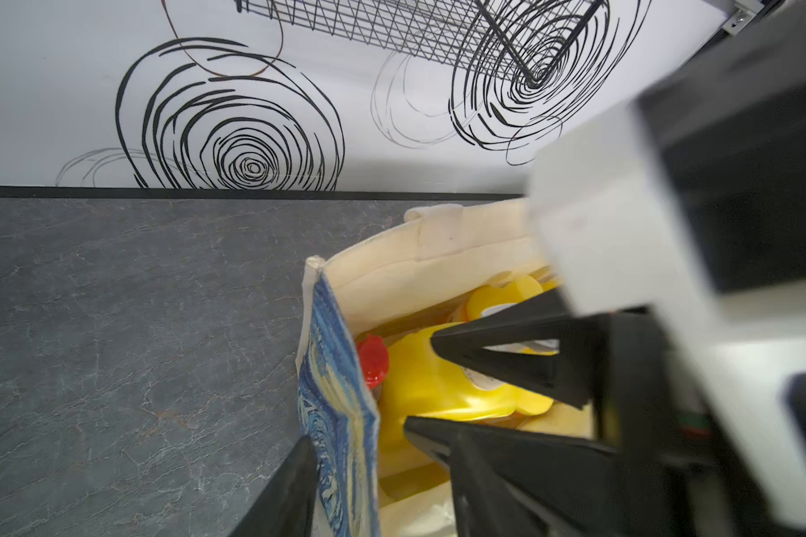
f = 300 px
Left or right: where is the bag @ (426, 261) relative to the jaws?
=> Right for the bag @ (426, 261).
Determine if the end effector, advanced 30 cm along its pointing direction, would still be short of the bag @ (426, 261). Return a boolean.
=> false
